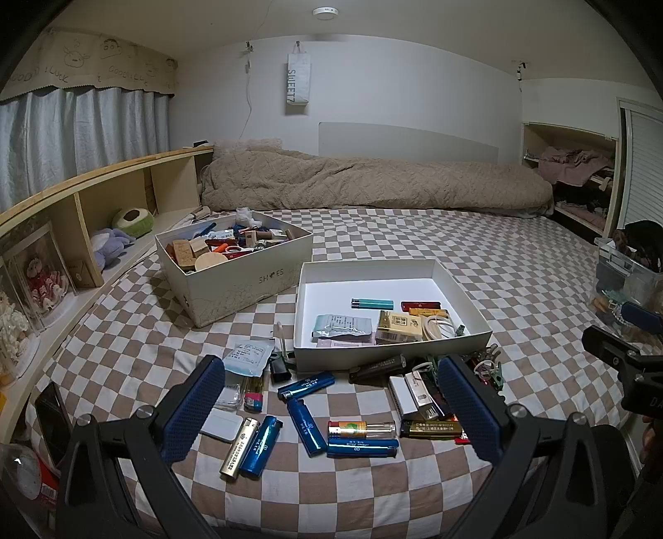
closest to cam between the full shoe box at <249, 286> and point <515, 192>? the full shoe box at <249, 286>
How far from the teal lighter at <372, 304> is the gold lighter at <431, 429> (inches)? 10.7 inches
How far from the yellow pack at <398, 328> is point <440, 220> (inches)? 30.2 inches
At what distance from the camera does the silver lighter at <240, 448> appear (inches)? 8.9 inches
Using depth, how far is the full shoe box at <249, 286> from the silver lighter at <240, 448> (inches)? 12.6 inches
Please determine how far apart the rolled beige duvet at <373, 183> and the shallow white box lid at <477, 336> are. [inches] 36.5 inches
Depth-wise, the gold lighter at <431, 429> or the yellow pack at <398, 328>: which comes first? the gold lighter
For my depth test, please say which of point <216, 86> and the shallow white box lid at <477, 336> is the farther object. point <216, 86>
